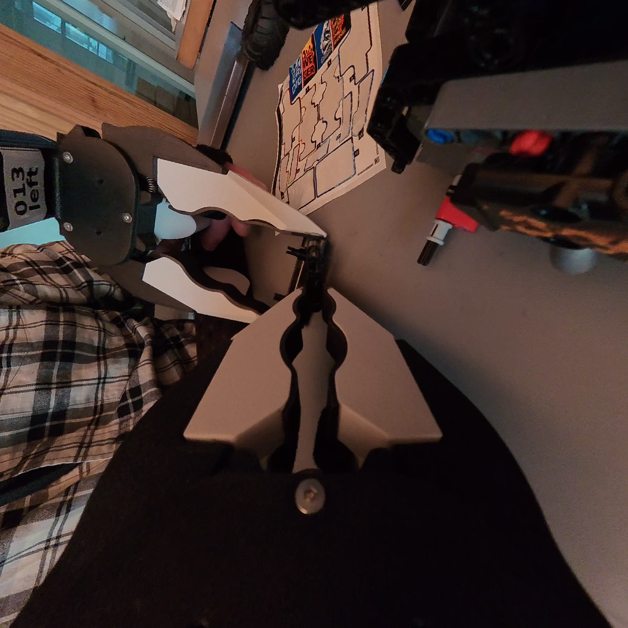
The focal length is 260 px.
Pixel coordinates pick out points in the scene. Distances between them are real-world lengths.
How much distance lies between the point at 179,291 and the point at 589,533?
0.682 feet

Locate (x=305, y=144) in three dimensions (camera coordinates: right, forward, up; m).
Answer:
(-0.006, 0.198, 0.128)

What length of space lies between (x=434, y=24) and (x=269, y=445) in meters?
0.12

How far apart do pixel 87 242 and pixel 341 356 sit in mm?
178

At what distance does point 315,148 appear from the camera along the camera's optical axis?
0.19 m

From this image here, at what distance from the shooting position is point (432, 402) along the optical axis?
72 millimetres

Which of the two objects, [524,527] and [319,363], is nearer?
[524,527]

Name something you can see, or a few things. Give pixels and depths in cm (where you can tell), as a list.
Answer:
- window [102, 51]
- vehicle model [530, 136]: 4.0 cm

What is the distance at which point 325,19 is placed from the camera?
4.7 centimetres

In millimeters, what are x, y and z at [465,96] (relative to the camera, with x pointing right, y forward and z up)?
(26, 45, 37)

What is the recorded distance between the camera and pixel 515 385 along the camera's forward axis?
0.283ft

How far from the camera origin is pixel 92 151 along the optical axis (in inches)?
5.74

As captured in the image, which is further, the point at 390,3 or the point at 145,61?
the point at 145,61

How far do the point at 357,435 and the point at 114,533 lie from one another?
0.173 feet

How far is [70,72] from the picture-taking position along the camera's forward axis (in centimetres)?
50.9

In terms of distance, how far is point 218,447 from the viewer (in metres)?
0.06

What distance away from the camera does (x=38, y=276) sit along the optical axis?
30.1 centimetres

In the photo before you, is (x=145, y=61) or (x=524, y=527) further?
(x=145, y=61)
